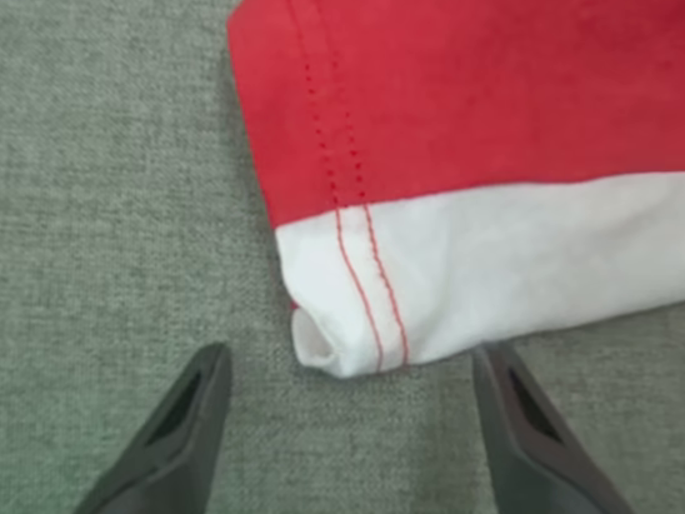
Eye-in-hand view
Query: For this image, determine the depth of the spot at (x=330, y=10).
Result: Around 0.113 m
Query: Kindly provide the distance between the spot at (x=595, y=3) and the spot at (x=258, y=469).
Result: Around 0.120 m
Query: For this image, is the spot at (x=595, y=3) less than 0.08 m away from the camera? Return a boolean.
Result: False
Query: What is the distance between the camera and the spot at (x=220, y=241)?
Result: Around 0.105 m
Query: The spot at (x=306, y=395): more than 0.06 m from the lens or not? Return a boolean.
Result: True
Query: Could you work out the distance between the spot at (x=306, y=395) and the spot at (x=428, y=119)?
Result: Around 0.052 m
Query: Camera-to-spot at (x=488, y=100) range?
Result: Around 0.116 m
